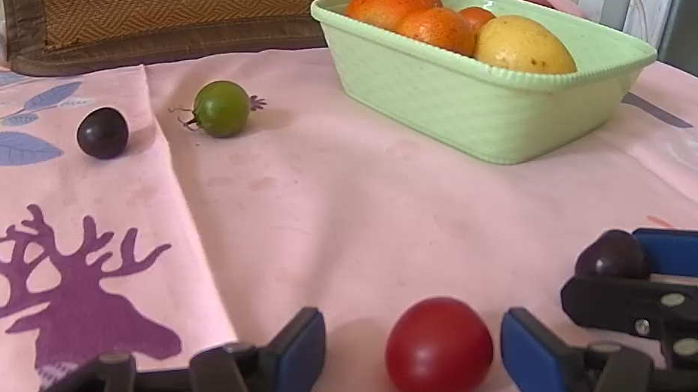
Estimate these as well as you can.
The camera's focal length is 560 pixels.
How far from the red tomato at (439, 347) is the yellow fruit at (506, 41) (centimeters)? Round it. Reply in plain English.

Measured in 3D, the distance from the yellow fruit at (506, 41) to the red tomato at (439, 347) is 18 cm.

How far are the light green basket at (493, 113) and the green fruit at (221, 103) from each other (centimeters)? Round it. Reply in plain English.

The direct distance between the light green basket at (493, 113) and the green fruit at (221, 103) works out to 13 cm.

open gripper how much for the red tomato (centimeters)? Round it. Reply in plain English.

The real width of the red tomato is roughly 3 cm.

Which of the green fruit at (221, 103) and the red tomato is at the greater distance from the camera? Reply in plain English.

Comparing the red tomato and the green fruit at (221, 103), the more distant object is the green fruit.

